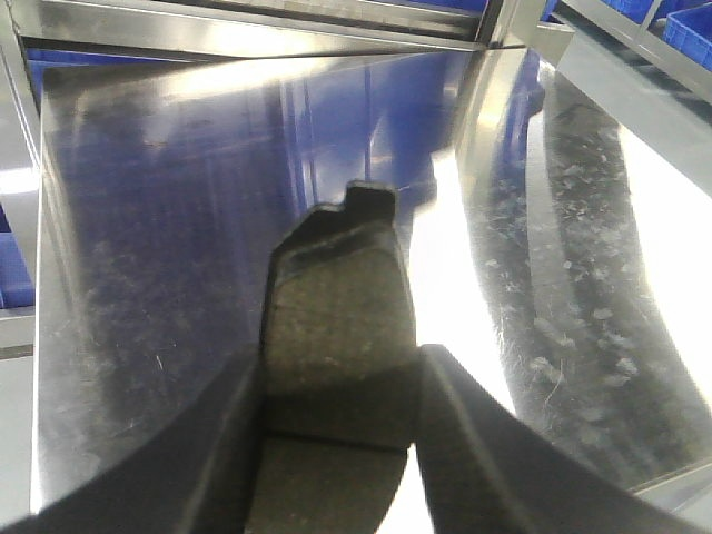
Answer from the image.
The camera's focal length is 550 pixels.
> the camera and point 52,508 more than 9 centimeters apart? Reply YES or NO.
NO
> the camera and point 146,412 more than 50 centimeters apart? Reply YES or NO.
NO
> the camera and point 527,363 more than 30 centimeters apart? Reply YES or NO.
YES
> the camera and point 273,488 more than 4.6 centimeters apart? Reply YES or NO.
YES
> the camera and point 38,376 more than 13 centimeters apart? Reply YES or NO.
YES
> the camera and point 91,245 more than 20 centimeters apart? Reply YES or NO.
YES
